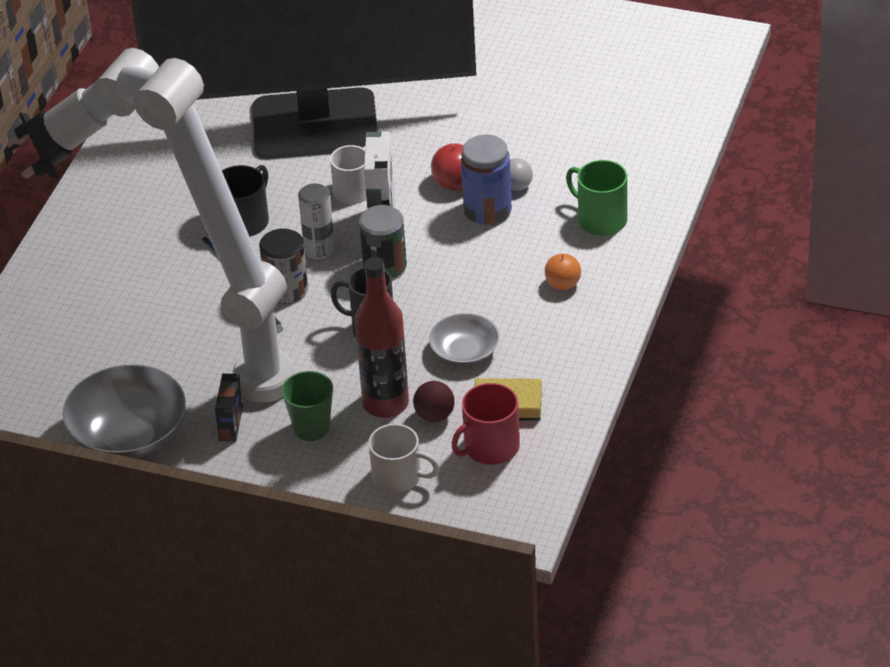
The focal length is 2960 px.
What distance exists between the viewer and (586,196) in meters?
4.977

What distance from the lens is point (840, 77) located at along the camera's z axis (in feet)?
17.838

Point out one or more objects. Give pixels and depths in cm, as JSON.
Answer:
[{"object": "can", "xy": [287, 260], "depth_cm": 486.6}]

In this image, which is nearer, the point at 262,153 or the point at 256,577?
the point at 256,577

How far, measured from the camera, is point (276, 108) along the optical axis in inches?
208.29

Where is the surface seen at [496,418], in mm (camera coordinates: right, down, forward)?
(82, 135, 4696)

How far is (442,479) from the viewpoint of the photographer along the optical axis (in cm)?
463.0

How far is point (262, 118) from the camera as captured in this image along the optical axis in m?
5.273

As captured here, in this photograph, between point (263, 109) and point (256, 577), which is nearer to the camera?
point (256, 577)

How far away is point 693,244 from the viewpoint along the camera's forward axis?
598.5cm

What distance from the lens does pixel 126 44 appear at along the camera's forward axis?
654.0 cm

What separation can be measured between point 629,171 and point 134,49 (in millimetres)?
962

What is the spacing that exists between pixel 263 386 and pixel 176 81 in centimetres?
57.9

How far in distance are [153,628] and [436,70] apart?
3.772ft

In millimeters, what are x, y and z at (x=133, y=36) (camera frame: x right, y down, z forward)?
(-692, -661, 6561)

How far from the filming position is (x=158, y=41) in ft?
16.754

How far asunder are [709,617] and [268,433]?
3.271 ft

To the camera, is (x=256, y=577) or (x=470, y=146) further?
(x=470, y=146)
